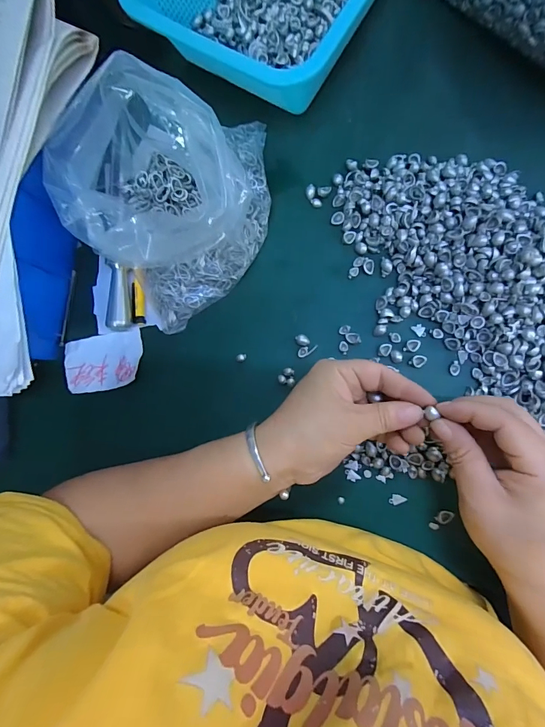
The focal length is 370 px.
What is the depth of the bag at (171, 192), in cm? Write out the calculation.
Edge pixels: (121, 51), (121, 329)
Physical size ≈ 22.9 cm
Size in pixels = 329 - 51 = 278 px
Distance = focal length × physical size / size in pixels = 370 × 22.9 / 278 = 30.5 cm
